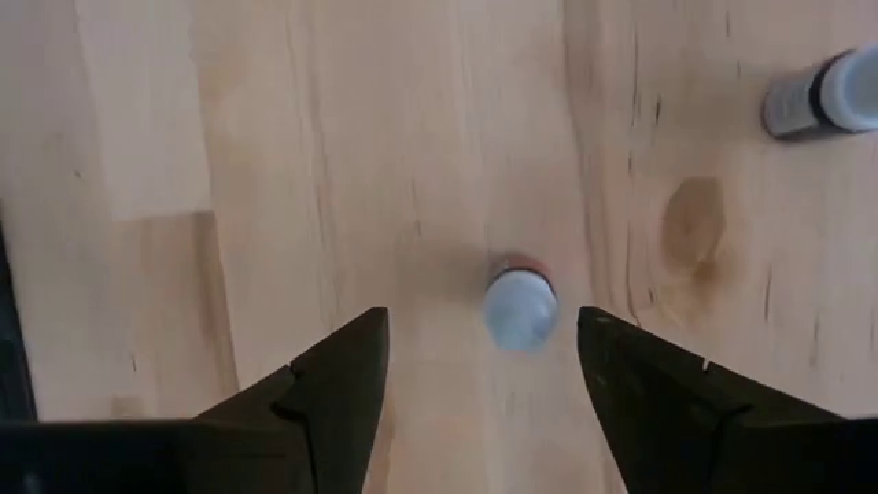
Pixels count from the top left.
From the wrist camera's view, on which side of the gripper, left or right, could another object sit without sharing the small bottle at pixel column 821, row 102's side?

Left.

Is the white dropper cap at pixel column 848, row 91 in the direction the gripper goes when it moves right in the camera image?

Yes.

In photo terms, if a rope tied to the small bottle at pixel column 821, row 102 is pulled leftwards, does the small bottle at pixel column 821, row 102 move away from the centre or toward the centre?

Toward the centre.

